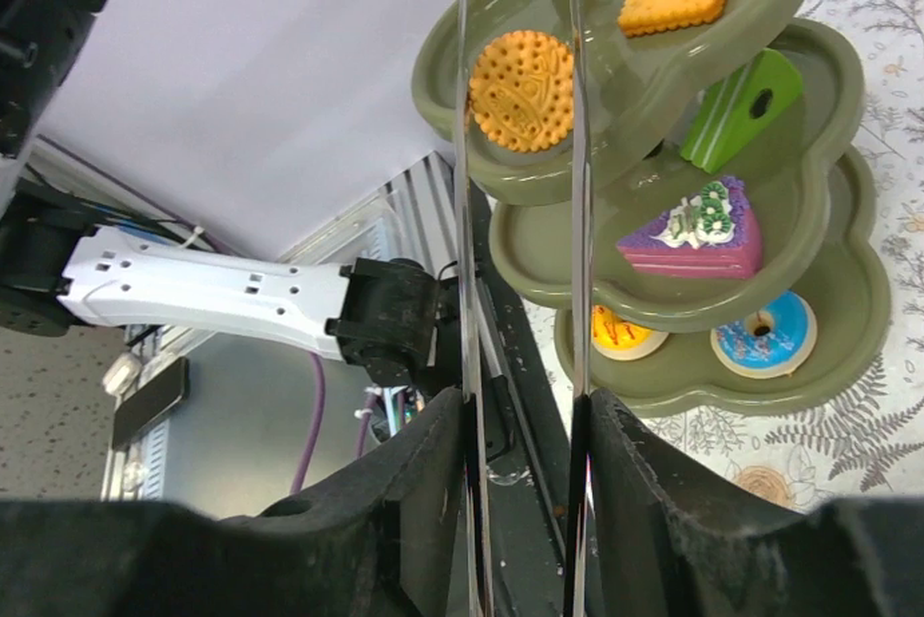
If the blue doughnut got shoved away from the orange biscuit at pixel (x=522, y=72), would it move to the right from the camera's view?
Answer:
Yes
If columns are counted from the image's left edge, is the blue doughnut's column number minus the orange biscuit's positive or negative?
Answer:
Positive
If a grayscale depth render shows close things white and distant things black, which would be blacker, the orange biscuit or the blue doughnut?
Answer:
The blue doughnut
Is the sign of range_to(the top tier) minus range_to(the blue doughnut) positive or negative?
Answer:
Negative
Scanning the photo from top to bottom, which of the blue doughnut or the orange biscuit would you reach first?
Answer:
The orange biscuit
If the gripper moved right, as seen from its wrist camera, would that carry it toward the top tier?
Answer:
Yes
